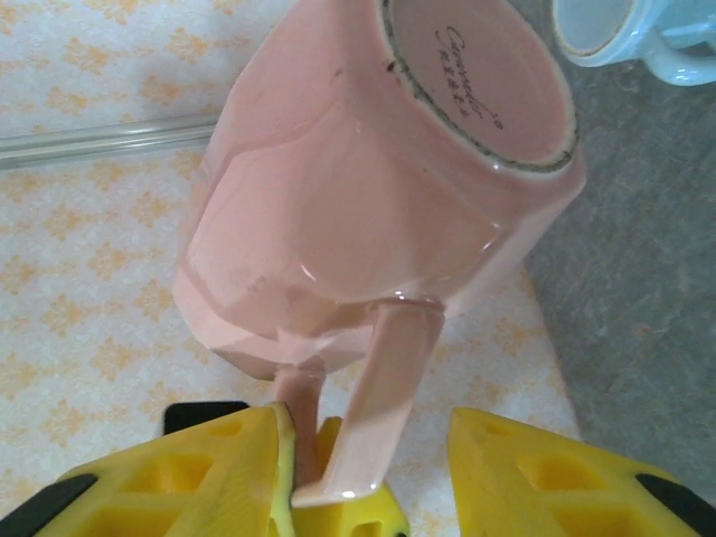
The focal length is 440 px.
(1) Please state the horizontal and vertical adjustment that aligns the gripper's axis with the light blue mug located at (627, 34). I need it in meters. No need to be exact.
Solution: right: 0.17 meters; up: 0.08 meters
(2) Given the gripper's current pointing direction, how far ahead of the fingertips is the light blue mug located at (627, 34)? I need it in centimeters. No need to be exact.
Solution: around 24 centimeters
